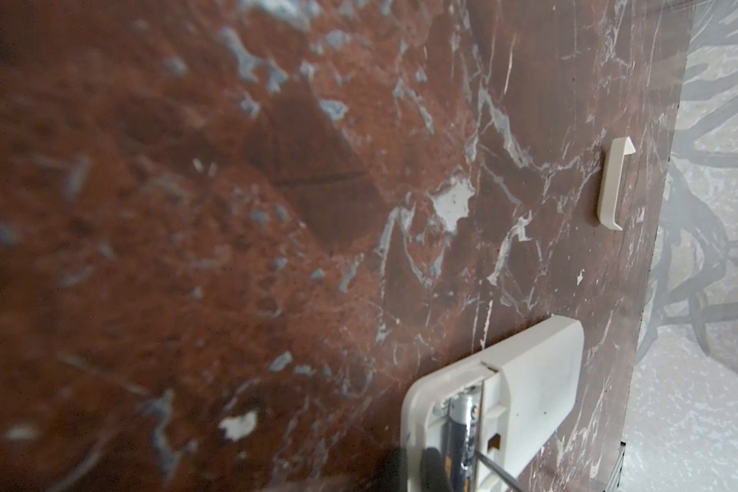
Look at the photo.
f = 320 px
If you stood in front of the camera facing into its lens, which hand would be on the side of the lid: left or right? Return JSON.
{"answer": "left"}
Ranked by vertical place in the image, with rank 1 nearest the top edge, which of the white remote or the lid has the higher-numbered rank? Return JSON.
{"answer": "the white remote"}
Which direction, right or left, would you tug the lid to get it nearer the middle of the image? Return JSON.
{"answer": "left"}
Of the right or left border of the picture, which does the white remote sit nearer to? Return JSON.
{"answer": "right"}
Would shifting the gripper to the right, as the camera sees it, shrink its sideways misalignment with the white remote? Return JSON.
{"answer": "yes"}
